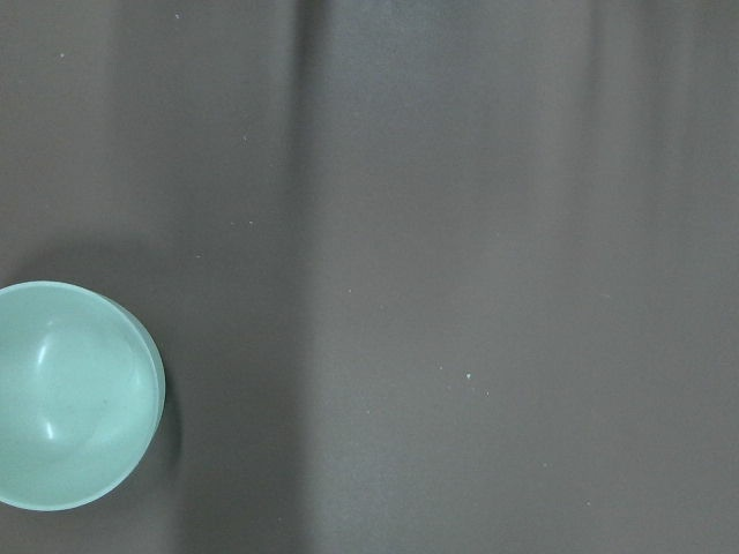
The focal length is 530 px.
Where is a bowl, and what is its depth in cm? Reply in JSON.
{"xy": [81, 362], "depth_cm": 36.2}
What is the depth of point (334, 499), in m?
0.37
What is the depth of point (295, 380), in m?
0.37
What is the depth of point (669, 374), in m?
0.37
